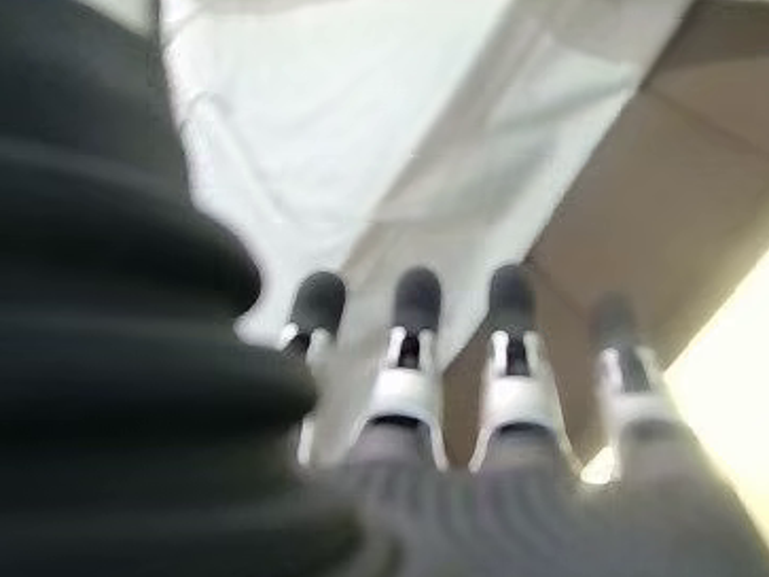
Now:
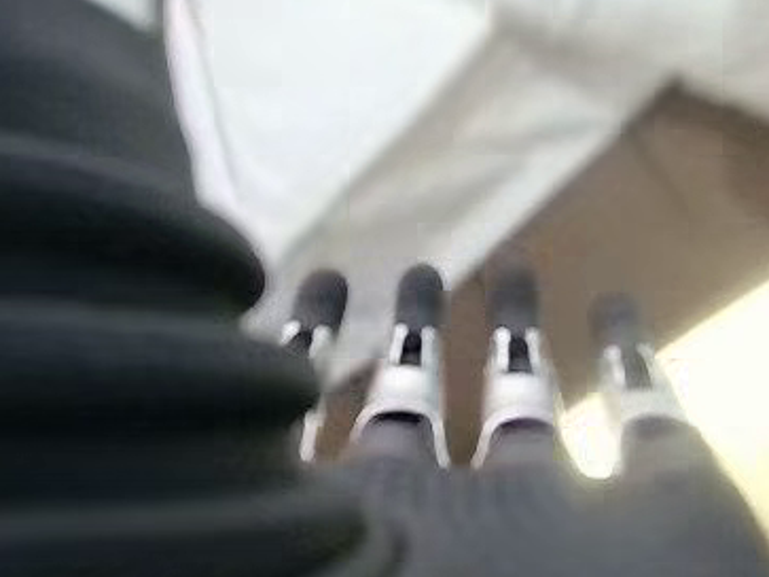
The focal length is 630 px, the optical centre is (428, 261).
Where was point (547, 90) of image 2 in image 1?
[569, 53]
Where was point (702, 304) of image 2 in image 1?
[754, 211]
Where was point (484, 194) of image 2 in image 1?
[526, 166]
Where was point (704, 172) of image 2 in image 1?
[724, 95]
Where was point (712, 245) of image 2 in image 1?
[749, 154]
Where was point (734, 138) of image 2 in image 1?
[743, 57]
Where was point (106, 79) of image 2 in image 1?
on the gripper
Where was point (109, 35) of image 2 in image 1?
on the gripper
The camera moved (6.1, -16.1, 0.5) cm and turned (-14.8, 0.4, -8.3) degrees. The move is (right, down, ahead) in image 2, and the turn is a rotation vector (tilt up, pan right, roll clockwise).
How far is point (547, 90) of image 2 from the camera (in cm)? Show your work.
Same point in image 1: (569, 53)
Lens distortion: small
With the camera's turn undone = (569, 53) rotated by (14.8, -0.4, 8.3) degrees = (627, -121)
Shift in y = -121 − 90 = -211 px
Pixels from centre = -121 − 261 = -382 px
Depth = (focal length × move down − pixels from centre × move ahead) ÷ shift = (630 × (-16.1) − (-382) × 0.5) ÷ (-211) = (-10143 − (-191)) ÷ (-211) = -9952 ÷ (-211) = 47.2 cm
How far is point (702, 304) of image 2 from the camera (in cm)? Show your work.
Same point in image 1: (754, 211)
Lens distortion: small
With the camera's turn undone = (754, 211) rotated by (14.8, -0.4, 8.3) degrees = (779, 92)
Shift in y = 92 − 304 = -212 px
Pixels from centre = 92 − 261 = -169 px
Depth = (focal length × move down − pixels from centre × move ahead) ÷ shift = (630 × (-16.1) − (-169) × 0.5) ÷ (-212) = (-10143 − (-84.5)) ÷ (-212) = -10058.5 ÷ (-212) = 47.4 cm
